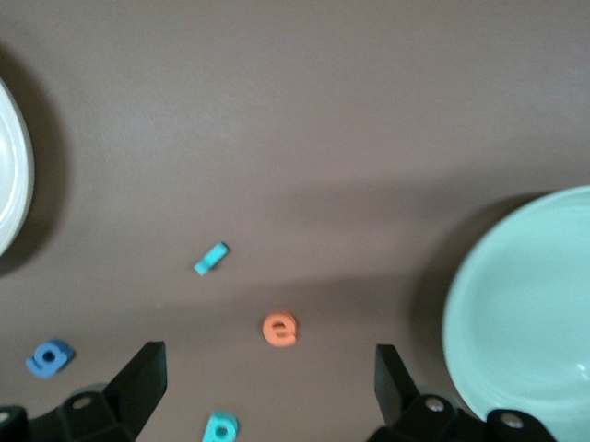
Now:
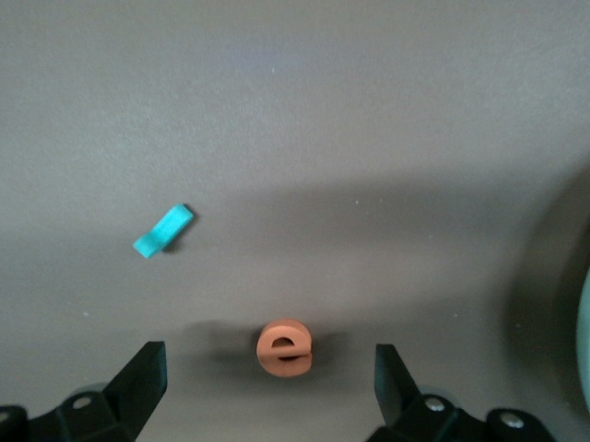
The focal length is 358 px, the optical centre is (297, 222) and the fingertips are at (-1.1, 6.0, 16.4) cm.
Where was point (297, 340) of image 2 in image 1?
[287, 324]
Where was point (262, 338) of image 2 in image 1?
[265, 322]
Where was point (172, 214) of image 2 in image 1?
[215, 249]
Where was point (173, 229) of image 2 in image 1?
[215, 258]
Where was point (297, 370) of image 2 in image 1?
[287, 342]
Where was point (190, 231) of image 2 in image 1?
[226, 258]
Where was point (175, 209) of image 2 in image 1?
[217, 246]
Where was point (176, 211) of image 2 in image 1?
[218, 247]
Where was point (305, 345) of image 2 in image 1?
[292, 328]
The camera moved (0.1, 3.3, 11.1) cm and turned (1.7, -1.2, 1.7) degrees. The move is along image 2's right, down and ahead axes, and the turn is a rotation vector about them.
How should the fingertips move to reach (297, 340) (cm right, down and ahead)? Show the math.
Match in image 1: (287, 324)
Lens distortion: small
Corrected for the turn = (287, 324) rotated by (-1.7, 1.2, -1.7) degrees = (298, 336)
Parallax in y = 336 - 340 = -4 px, too small to triangulate
Estimated depth ≈ 16.3 cm
Right of the camera = (x - centre x) × depth / focal length = (297 - 297) × 16.3 / 358 = 0.0 cm
Down from the camera = (y - centre y) × depth / focal length = (340 - 222) × 16.3 / 358 = 5.4 cm
Offset = (right, down, depth) - fingertips = (0.0, 5.4, 16.3) - (-1.1, 6.0, 16.4) = (1.1, -0.6, -0.1) cm
Would closing now pinch that exact spot? yes
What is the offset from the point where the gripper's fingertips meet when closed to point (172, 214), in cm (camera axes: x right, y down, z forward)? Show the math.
Match in image 1: (215, 249)
Lens distortion: small
Corrected for the turn = (215, 249) rotated by (-1.7, 1.2, -1.7) degrees = (224, 262)
Parallax in x = 224 - 172 = 52 px
Pixels from centre = 224 - 297 = -73 px
Depth = (focal length × move right - pixels from centre × move ahead) / parallax = (358 × 0.1 - (-73) × 11.1) / 52 = (35.8 - (-810.3)) / 52 = 846.1 / 52 = 16.3 cm
Right of the camera = (x - centre x) × depth / focal length = (172 - 297) × 16.3 / 358 = -5.7 cm
Down from the camera = (y - centre y) × depth / focal length = (214 - 222) × 16.3 / 358 = -0.4 cm
Offset = (right, down, depth) - fingertips = (-5.7, -0.4, 16.3) - (-1.1, 6.0, 16.4) = (-4.6, -6.4, -0.1) cm
Would closing now pinch that exact spot? no
